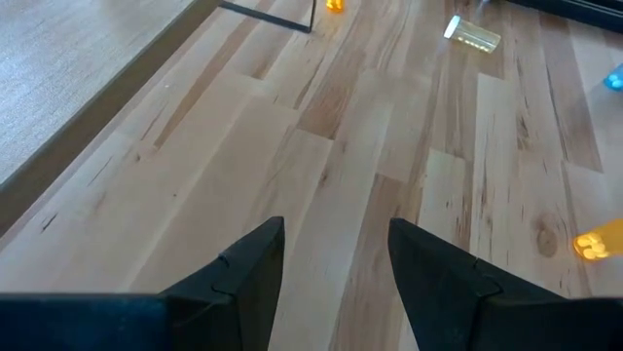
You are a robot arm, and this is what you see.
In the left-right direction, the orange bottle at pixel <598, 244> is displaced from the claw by 8.6 in right.
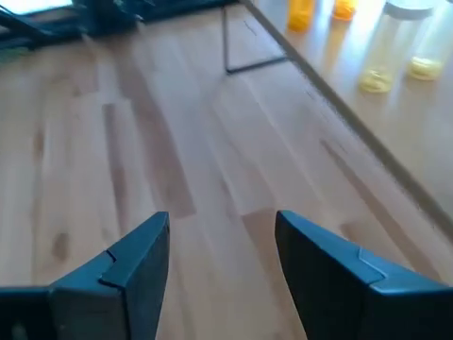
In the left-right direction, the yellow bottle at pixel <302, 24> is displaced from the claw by 3.3 in right.
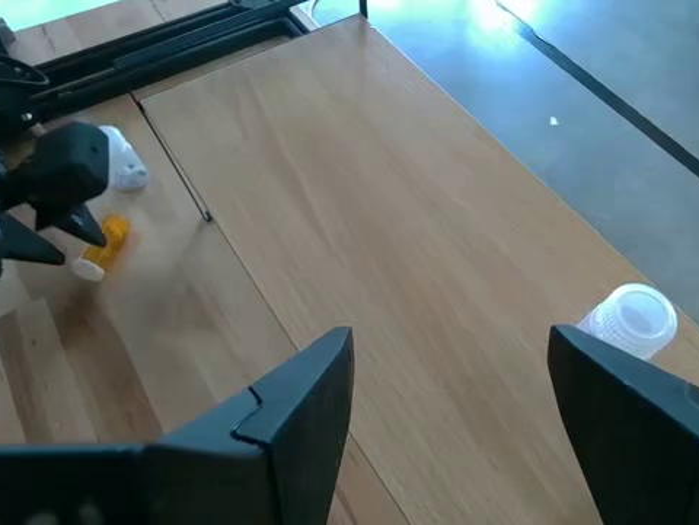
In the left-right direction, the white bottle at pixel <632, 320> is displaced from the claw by 3.5 in right.
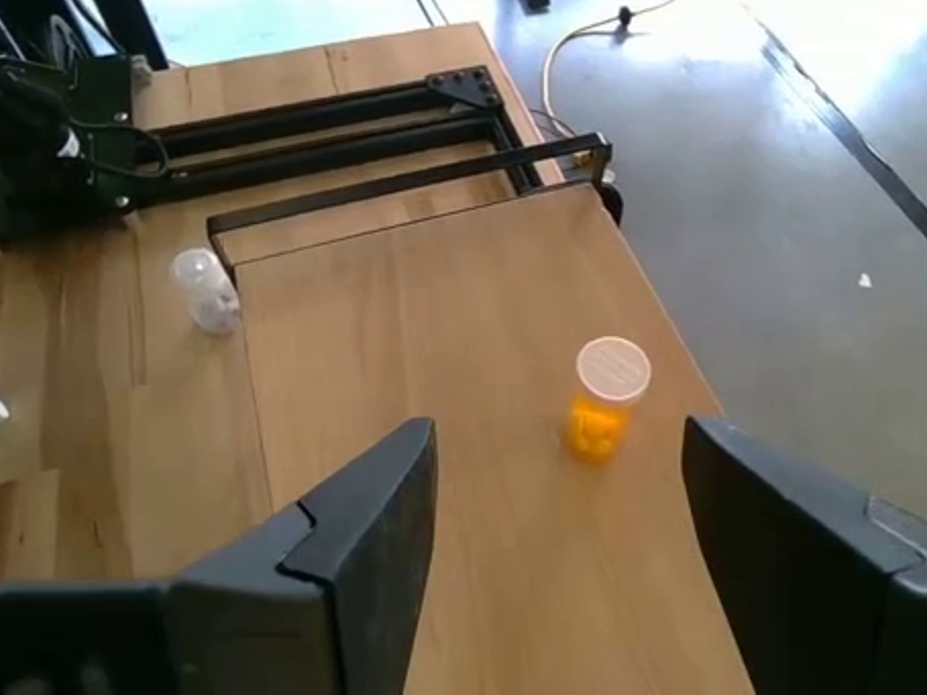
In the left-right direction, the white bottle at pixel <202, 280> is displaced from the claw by 8.6 in left.
